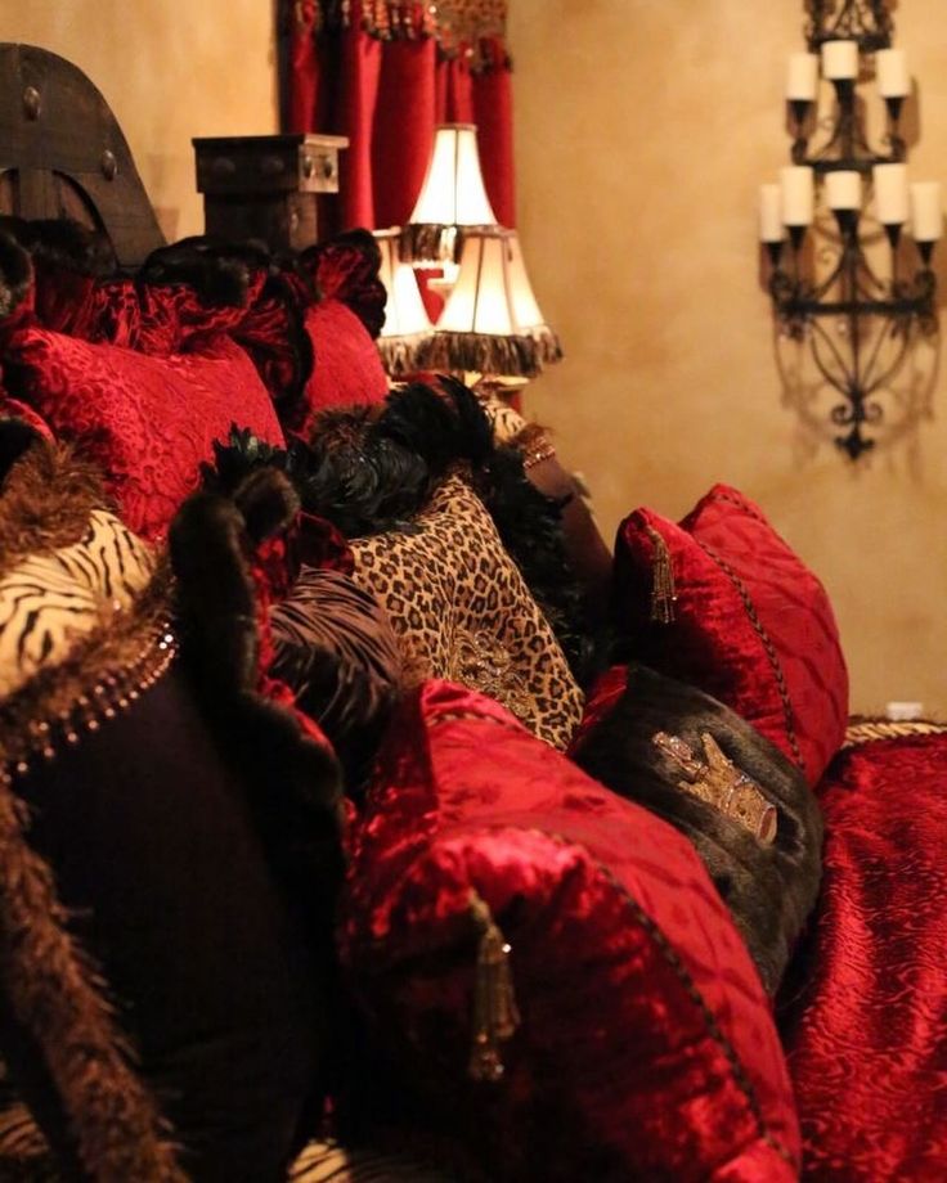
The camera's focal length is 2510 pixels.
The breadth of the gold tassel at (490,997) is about 0.04 meters.
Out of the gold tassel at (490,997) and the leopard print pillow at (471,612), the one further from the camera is the leopard print pillow.
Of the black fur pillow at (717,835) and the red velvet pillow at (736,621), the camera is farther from the red velvet pillow.
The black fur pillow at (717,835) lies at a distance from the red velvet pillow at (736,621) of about 0.69 meters.
